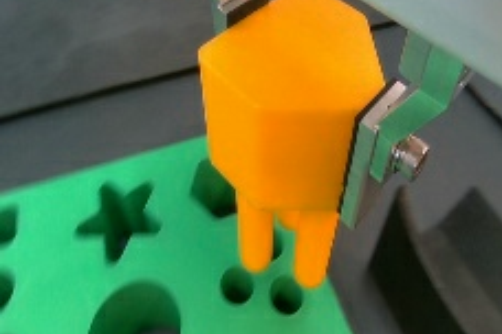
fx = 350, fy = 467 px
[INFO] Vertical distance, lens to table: 24.0 cm
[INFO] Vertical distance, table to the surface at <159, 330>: 0.0 cm
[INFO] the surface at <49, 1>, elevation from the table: 6.2 cm
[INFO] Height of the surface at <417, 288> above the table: 4.0 cm
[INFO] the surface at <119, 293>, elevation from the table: 4.5 cm
